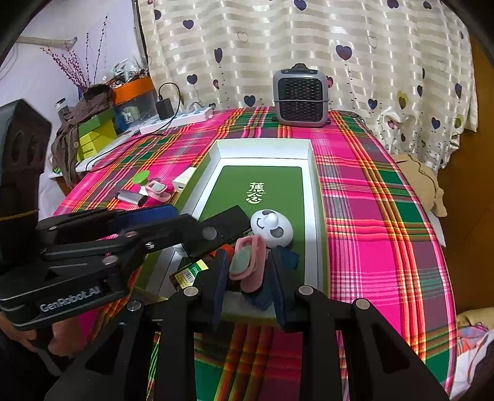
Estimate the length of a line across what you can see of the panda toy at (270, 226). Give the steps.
True size ~ 4.3 cm
Edge pixels: (255, 211), (289, 244)
Size in the image = sqrt((289 - 255)**2 + (244 - 211)**2) = 47 px
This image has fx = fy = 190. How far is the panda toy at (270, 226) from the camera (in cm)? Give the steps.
Depth = focal length * true size / size in the image = 190 * 4.3 / 47 = 17.4 cm
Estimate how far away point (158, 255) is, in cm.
16.1
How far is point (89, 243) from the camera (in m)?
0.07
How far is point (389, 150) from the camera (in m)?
0.61
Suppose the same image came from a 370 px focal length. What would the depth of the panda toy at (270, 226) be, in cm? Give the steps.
Depth = focal length * true size / size in the image = 370 * 4.3 / 47 = 33.9 cm
